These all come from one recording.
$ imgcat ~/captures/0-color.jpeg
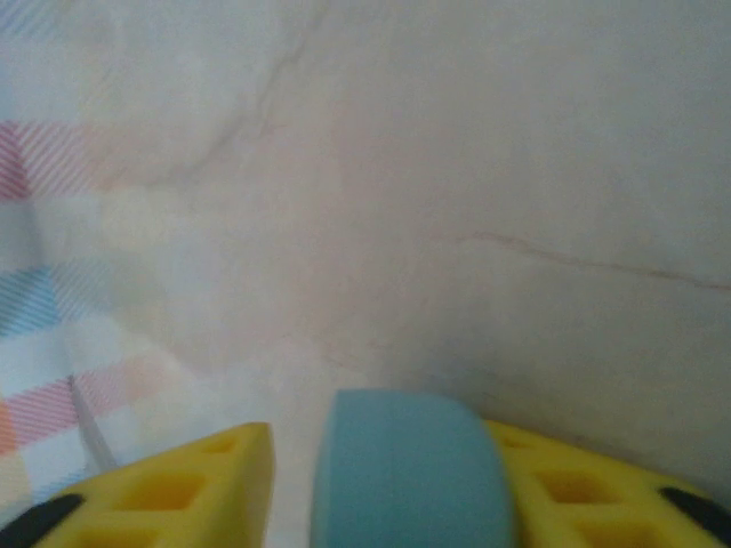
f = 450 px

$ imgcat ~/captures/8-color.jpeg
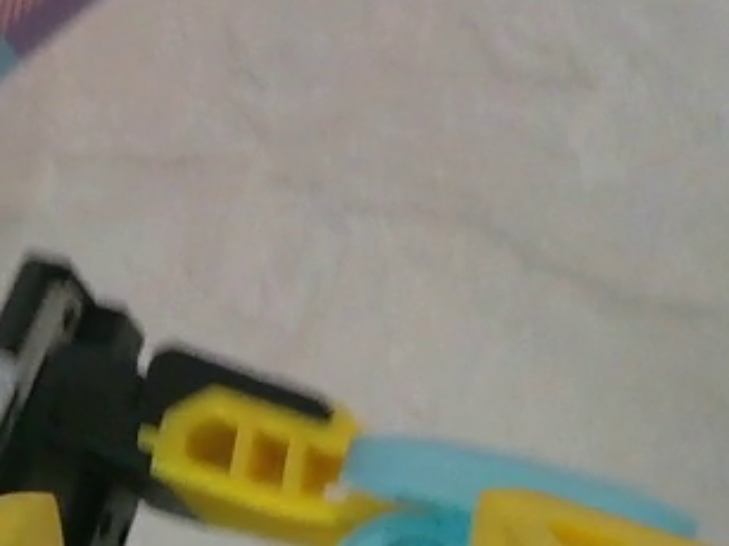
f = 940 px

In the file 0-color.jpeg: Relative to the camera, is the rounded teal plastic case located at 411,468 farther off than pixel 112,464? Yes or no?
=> No
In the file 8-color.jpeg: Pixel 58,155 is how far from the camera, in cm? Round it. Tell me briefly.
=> From the lens, pixel 58,155 is about 61 cm away.
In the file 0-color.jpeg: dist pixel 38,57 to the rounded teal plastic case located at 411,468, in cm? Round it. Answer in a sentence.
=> The real-world distance between pixel 38,57 and the rounded teal plastic case located at 411,468 is approximately 37 cm.
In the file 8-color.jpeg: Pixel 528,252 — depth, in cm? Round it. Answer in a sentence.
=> From where the picture was taken, pixel 528,252 is about 53 cm away.
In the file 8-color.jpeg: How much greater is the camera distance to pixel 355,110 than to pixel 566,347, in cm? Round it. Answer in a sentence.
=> How much farther pixel 355,110 is than pixel 566,347 from the camera: 9 cm.
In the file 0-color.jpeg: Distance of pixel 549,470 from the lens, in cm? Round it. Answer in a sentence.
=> From where the picture was taken, pixel 549,470 is about 7 cm away.
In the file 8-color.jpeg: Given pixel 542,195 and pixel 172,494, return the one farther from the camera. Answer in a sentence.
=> Given pixel 542,195 and pixel 172,494, the farther one from the lens is pixel 542,195.
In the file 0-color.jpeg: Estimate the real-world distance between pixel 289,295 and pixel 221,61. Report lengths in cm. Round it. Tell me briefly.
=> Straight-line distance, pixel 289,295 to pixel 221,61: 7 cm.
